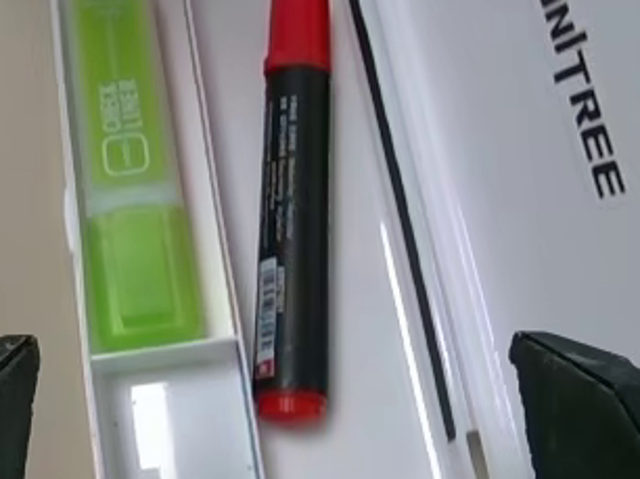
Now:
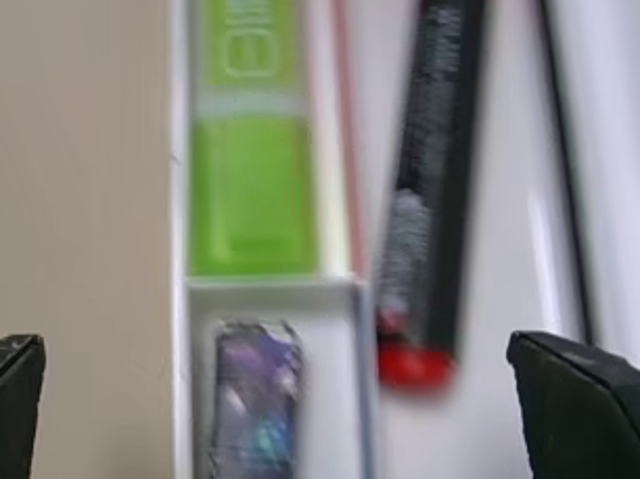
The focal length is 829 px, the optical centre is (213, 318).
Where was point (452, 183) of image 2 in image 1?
[305, 245]
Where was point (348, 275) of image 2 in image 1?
[230, 332]
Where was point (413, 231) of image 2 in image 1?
[274, 289]
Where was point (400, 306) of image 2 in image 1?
[269, 355]
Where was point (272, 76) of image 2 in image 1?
[146, 172]
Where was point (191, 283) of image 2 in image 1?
[94, 358]
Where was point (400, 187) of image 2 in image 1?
[265, 253]
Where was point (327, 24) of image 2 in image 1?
[193, 118]
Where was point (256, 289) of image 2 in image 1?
[151, 355]
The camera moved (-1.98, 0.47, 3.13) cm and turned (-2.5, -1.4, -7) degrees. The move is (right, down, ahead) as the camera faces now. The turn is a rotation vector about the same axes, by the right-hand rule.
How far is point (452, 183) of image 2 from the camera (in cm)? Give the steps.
Same point in image 1: (305, 245)
Lens distortion: small
Without the rotation = (305, 245) rotated by (2.5, 1.4, 7) degrees = (336, 221)
Disparity in x = 336 - 452 = -116 px
Pixels from centre = 336 - 213 = 123 px
Depth = (focal length × move right - pixels from centre × move ahead) / disparity = (829 × (-1.98) - 123 × 3.13) / (-116) = (-1641.42 - 384.99) / (-116) = -2026.41 / (-116) = 17.5 cm
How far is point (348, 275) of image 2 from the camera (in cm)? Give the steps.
Same point in image 1: (230, 332)
Lens distortion: small
Without the rotation = (230, 332) rotated by (2.5, 1.4, 7) degrees = (251, 299)
Disparity in x = 251 - 348 = -97 px
Pixels from centre = 251 - 213 = 38 px
Depth = (focal length × move right - pixels from centre × move ahead) / disparity = (829 × (-1.98) - 38 × 3.13) / (-97) = (-1641.42 - 118.94) / (-97) = -1760.36 / (-97) = 18.1 cm
